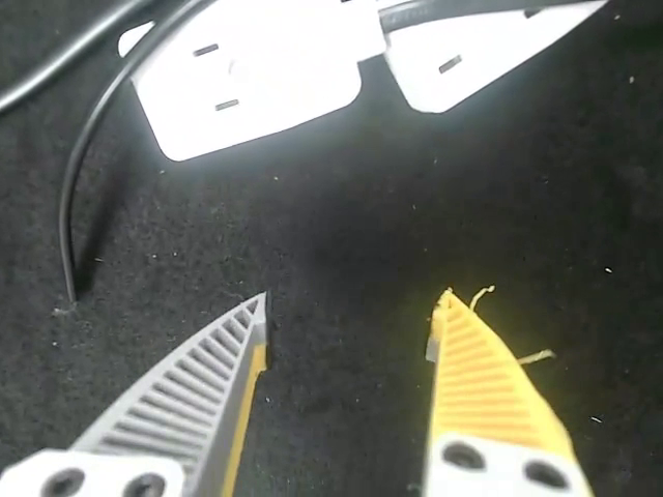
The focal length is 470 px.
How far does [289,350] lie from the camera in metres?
0.156

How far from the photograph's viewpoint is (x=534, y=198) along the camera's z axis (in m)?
0.142

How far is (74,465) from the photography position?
0.232ft

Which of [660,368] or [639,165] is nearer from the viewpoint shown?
[639,165]

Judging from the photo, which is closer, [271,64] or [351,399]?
[271,64]

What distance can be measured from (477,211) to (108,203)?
0.360 feet

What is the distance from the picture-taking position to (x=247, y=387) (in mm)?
103

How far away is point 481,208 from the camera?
5.60 inches

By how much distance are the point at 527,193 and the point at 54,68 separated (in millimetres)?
138

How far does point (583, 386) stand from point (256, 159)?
0.442 feet

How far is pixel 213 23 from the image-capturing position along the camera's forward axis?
103mm

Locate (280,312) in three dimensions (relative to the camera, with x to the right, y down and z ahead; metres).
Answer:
(-0.013, 0.023, 0.151)

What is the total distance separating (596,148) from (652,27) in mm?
35

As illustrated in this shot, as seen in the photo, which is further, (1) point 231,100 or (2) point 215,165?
(2) point 215,165

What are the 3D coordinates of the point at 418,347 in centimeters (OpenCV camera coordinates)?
(3.3, 3.5, 15.7)

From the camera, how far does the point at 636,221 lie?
145 mm

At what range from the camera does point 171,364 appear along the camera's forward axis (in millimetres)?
98
